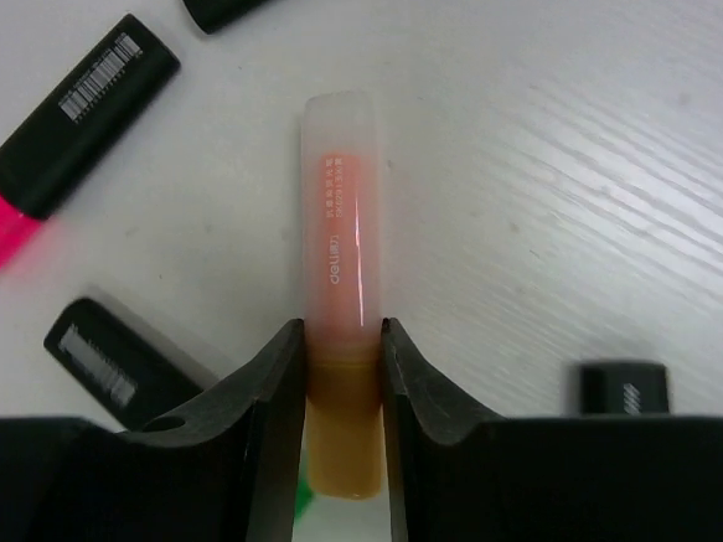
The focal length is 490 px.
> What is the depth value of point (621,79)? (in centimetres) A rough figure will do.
14cm.
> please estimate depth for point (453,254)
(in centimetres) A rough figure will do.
15cm.
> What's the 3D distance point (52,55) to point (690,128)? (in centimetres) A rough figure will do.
21cm.
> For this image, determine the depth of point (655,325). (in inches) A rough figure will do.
6in.
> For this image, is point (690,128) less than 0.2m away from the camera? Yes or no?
Yes.
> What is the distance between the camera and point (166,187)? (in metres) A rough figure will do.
0.16m.
